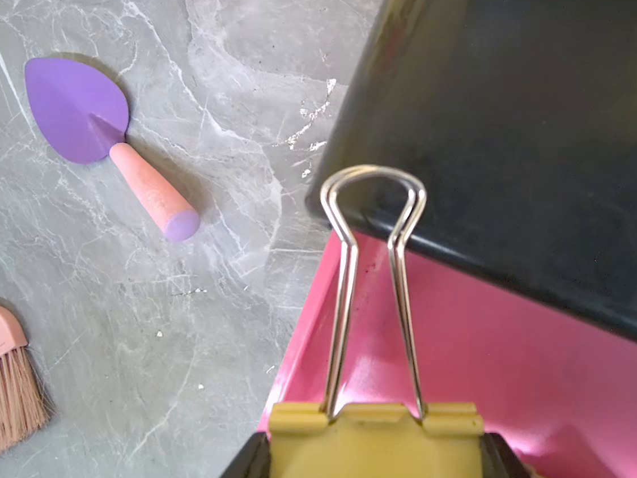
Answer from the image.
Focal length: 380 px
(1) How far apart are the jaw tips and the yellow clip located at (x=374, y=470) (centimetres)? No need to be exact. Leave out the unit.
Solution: 1
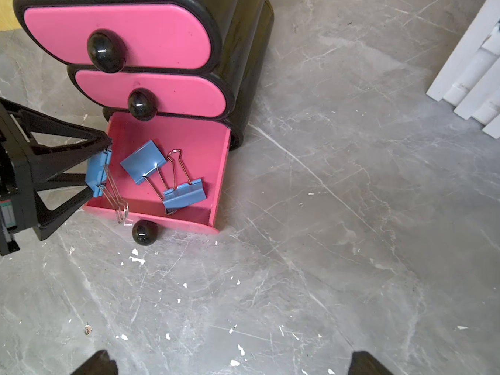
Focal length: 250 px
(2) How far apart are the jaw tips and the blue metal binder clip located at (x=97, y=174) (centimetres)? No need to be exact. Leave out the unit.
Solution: 22
